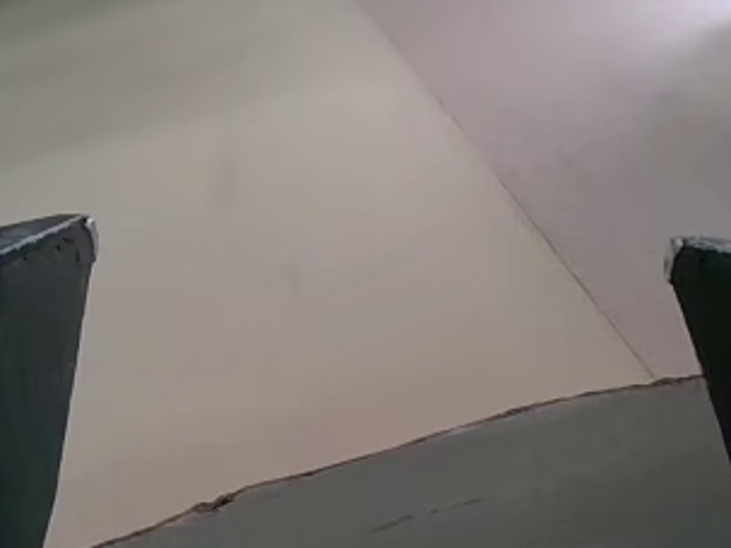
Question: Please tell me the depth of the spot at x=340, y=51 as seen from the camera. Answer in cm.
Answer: 37.2 centimeters or so.

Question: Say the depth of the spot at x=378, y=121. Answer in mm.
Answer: Its depth is about 338 millimeters.

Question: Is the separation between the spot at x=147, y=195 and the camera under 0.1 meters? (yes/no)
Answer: no

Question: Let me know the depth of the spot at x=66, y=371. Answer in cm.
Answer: Depth: 9.3 centimeters.

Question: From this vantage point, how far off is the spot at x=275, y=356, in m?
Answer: 0.263 meters or so.

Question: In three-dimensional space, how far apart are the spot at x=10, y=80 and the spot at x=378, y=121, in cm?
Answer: Just about 15.5 centimeters.

